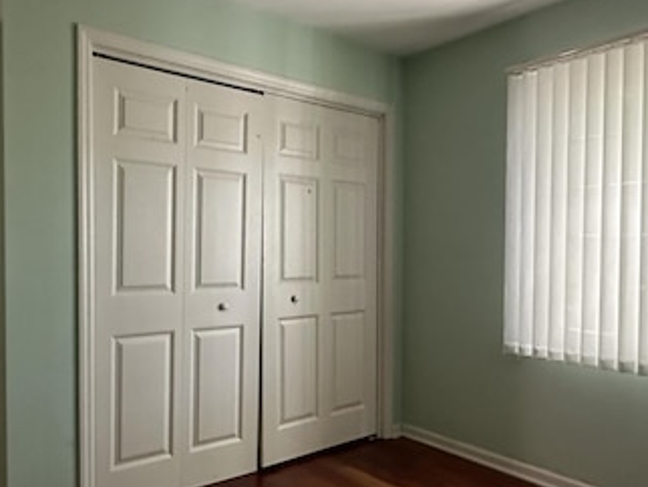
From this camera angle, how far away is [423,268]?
3399 mm

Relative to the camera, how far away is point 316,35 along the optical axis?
3043 mm

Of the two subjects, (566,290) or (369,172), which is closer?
(566,290)

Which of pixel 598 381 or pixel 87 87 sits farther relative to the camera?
pixel 598 381

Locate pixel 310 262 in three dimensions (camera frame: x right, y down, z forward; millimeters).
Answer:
(-93, 114, 3044)

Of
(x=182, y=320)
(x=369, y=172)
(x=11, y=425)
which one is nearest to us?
(x=11, y=425)

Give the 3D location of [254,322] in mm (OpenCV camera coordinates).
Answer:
(-380, 422, 2759)

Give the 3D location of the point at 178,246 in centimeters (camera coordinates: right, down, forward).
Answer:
(-70, 2, 246)

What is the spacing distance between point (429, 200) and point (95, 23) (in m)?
2.10

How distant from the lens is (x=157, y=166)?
2386 millimetres

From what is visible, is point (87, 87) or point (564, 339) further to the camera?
point (564, 339)

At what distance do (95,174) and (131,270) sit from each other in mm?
451

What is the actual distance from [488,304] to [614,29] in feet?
4.74

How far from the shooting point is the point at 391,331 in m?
3.43

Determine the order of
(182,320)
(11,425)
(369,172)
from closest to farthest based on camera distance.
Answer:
(11,425), (182,320), (369,172)

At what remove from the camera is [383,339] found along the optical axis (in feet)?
11.2

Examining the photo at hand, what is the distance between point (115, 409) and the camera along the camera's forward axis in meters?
2.25

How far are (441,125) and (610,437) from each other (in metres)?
1.87

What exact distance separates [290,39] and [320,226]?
103 cm

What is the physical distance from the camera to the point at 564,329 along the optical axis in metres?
2.71

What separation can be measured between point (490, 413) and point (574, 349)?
631 mm

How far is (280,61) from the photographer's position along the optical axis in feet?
9.35

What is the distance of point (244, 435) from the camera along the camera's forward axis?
2726 mm
